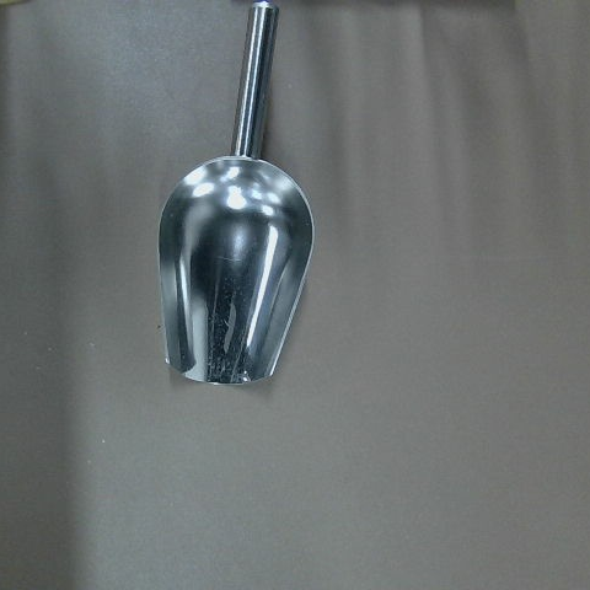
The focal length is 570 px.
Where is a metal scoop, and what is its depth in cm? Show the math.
Pixel: (237, 220)
Opposite edges: (172, 192), (301, 192)
Apparent size = 301 - 172 = 129 px
Actual size ≈ 7.9 cm
Distance from the camera = focal length × actual size / apparent size = 570 × 7.9 / 129 = 34.9 cm
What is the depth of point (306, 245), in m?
0.36
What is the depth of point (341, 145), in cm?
40.0
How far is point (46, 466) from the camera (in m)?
0.37
